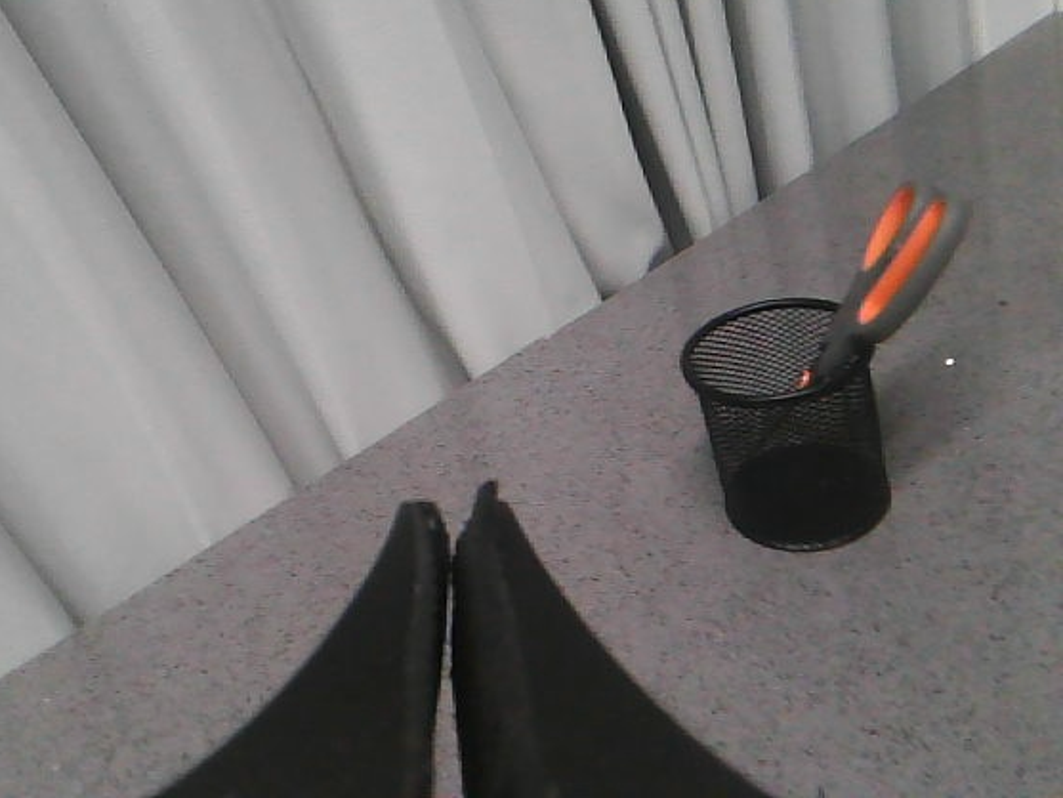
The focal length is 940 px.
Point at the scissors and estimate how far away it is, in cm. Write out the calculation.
Location: (920, 226)
Endpoints: (842, 368), (939, 193)
Size in the image = √((939 - 842)² + (368 - 193)²) = 200 px
Actual size ≈ 8.5 cm
Depth = focal length × actual size / size in the image = 940 × 8.5 / 200 = 40.0 cm
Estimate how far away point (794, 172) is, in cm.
86.0
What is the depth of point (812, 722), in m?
0.386
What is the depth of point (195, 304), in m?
0.603
